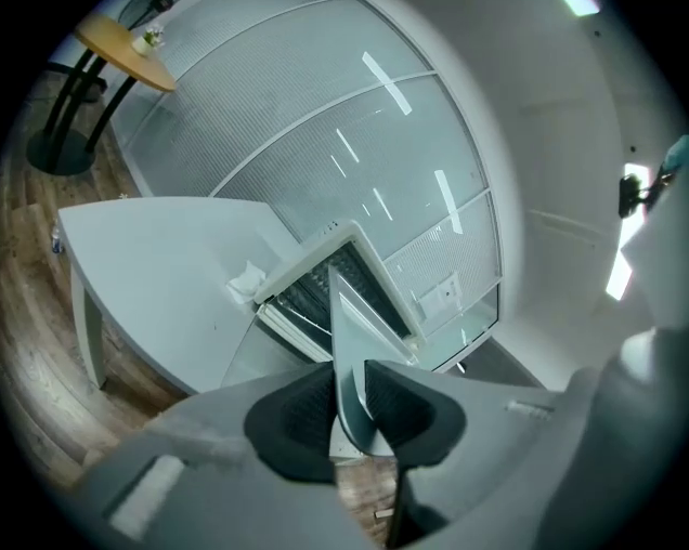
**Which lies at the greater depth: the point at (418, 207) or the point at (278, 359)?**
point at (418, 207)

**Which lies at the greater depth: the point at (480, 313) or the point at (493, 221)?**
point at (480, 313)

**Which lies at the greater depth: the point at (231, 174) or the point at (438, 203)?**
point at (438, 203)

**Estimate the distance that separates the point at (412, 240) and the point at (438, 203). Use cm. Number only.**
36.0

**Estimate the camera's range to the point at (412, 240). Use cm. Number only.**
116.8

**So how far is the point at (231, 174) from the point at (493, 221), in cm? Number only.**
217.2

**How far from the point at (278, 359) is the point at (418, 207), in cm? Number only.**
122.3

